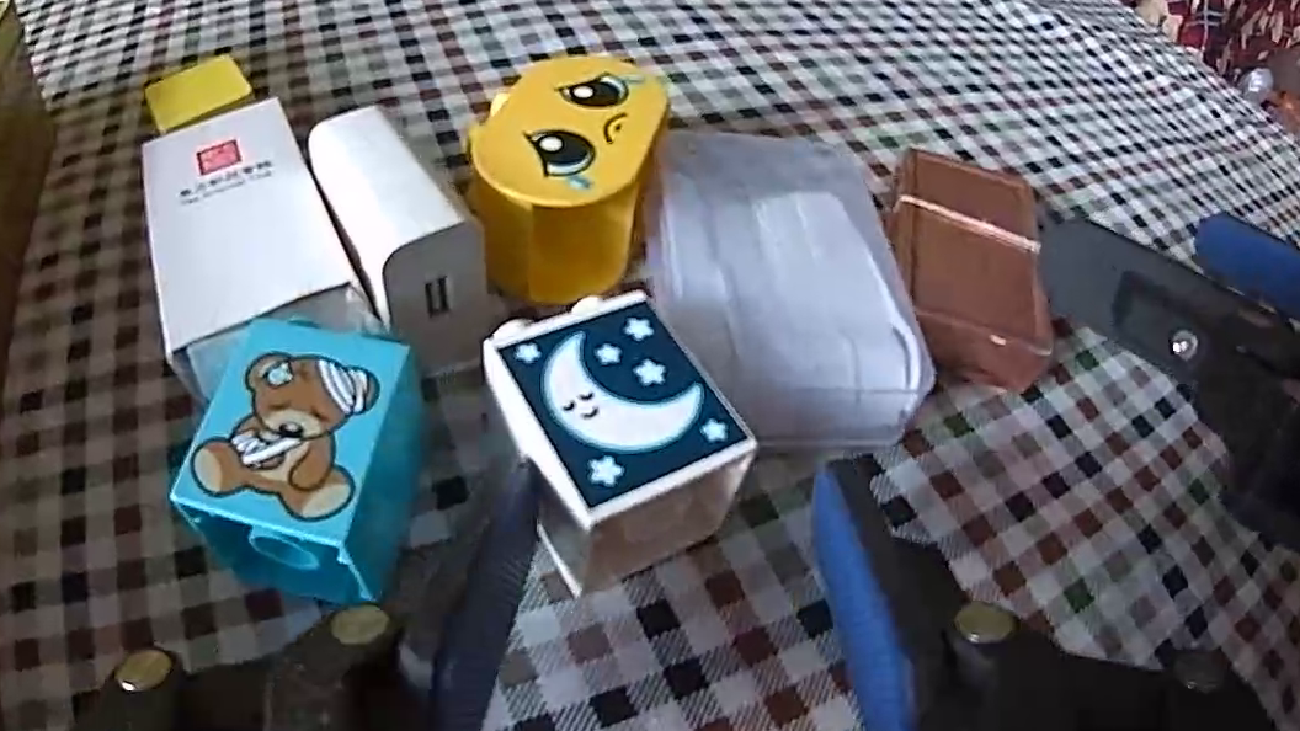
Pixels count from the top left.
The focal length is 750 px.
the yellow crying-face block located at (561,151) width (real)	1.5 inches
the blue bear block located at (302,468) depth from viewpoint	4.0 inches
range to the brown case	7.4 inches
